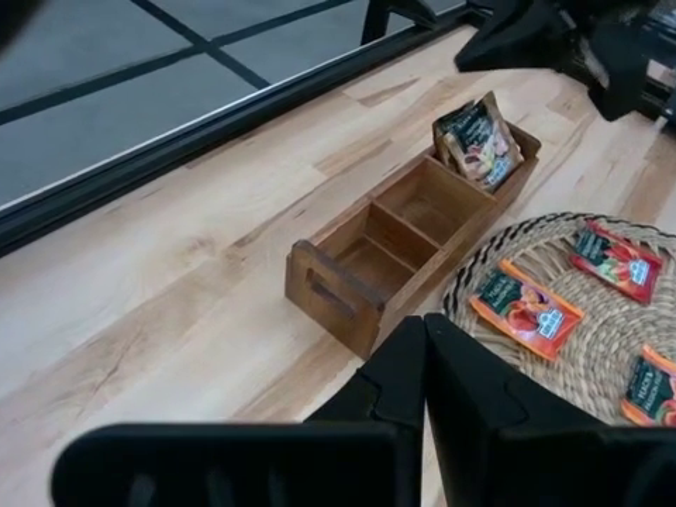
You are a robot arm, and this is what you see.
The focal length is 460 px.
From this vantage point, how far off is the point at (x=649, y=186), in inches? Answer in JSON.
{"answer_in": 18.8}
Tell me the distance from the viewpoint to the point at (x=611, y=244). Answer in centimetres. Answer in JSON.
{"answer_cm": 39.6}
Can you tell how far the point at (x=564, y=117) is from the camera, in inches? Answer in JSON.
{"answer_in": 21.4}
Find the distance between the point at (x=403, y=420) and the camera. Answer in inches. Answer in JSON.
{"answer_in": 2.3}
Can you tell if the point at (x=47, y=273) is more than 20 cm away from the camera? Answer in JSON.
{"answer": true}
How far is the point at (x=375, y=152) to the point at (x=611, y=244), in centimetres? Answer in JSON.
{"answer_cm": 24.1}
